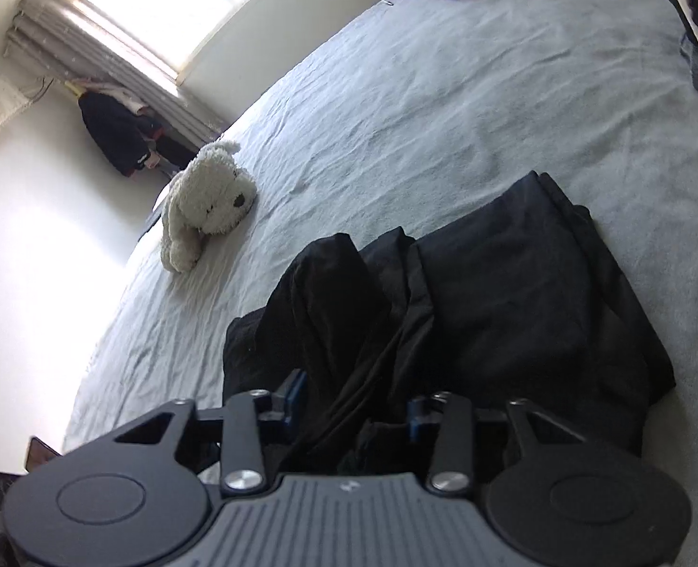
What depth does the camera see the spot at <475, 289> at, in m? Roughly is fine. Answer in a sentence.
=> Measured from the camera, the spot at <475, 289> is 0.14 m away.
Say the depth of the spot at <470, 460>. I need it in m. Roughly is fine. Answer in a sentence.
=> Along the camera's viewing axis, the spot at <470, 460> is 0.06 m out.
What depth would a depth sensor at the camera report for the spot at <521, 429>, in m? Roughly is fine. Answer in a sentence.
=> From the viewpoint of this photo, the spot at <521, 429> is 0.07 m away.
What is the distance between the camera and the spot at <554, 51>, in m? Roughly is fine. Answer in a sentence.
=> The distance from the camera to the spot at <554, 51> is 0.22 m.
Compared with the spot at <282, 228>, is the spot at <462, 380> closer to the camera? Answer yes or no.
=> yes
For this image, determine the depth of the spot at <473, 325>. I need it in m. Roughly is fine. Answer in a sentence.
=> The spot at <473, 325> is at a depth of 0.13 m.
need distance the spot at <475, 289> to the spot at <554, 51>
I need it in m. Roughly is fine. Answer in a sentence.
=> The vector from the spot at <475, 289> to the spot at <554, 51> has a length of 0.26 m.
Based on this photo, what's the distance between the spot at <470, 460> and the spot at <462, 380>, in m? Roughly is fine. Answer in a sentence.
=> Measured in 3D, the distance from the spot at <470, 460> to the spot at <462, 380> is 0.07 m.
